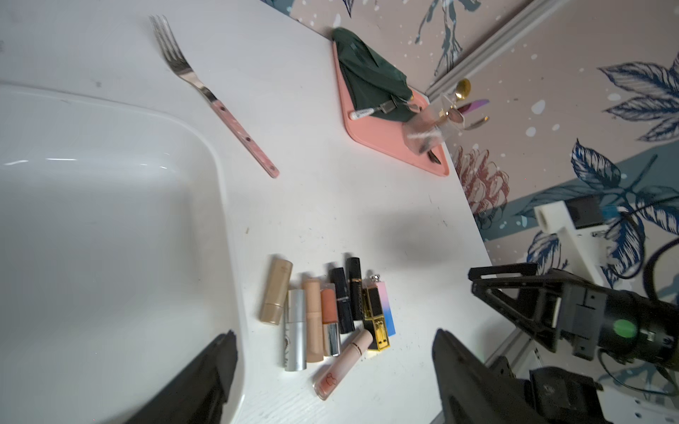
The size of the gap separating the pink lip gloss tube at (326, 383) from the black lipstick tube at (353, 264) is 1.2cm.
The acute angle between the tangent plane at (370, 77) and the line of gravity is 79°.
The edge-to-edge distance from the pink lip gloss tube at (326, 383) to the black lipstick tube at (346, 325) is 1.1cm.
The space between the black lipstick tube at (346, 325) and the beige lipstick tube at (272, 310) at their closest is 6.2cm.
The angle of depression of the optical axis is 45°.
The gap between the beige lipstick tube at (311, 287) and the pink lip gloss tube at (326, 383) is 1.4cm.
